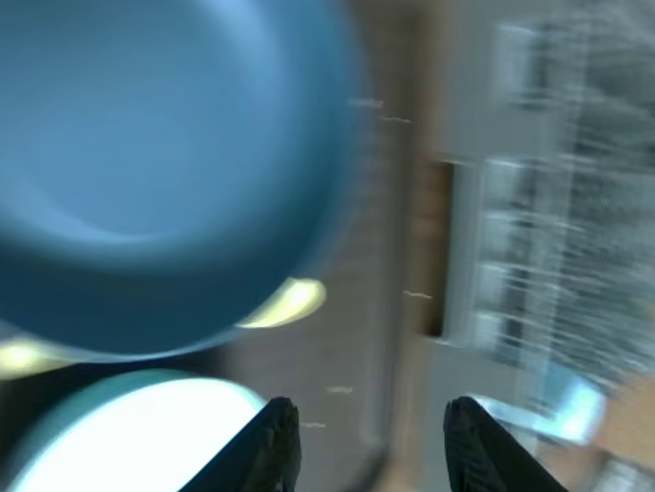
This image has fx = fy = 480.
The range from the camera to pixel column 287, row 482 is 8.7 centimetres.
In this photo, of pixel column 574, row 332 and pixel column 189, row 295, the more distant one is pixel column 574, row 332.
The estimated distance from pixel column 189, row 295 to pixel column 574, row 332 is 50.2 centimetres.
distance from pixel column 231, row 143 to pixel column 614, row 439 is roughly 93.4 centimetres
The camera is separated from pixel column 21, row 411 by 21.9 centimetres.
Comparing how far pixel column 320, row 245 and pixel column 614, row 439 are from the camera, the nearer is pixel column 320, row 245.
